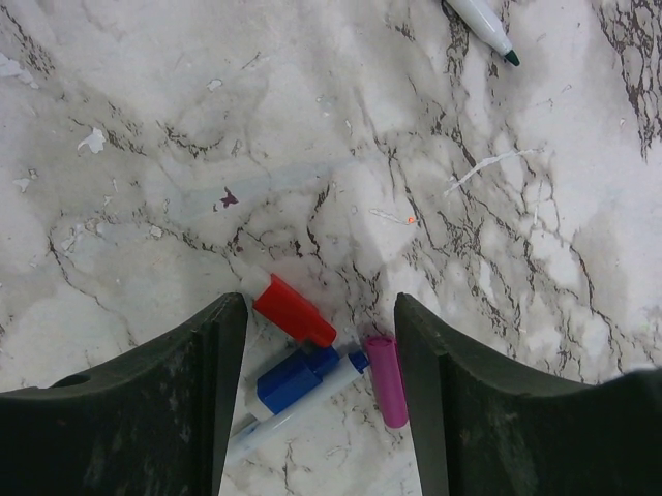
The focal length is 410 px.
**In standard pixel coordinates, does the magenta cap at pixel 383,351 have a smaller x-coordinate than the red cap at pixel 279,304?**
no

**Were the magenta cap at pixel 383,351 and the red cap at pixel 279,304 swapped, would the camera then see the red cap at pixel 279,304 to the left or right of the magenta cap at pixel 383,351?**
right

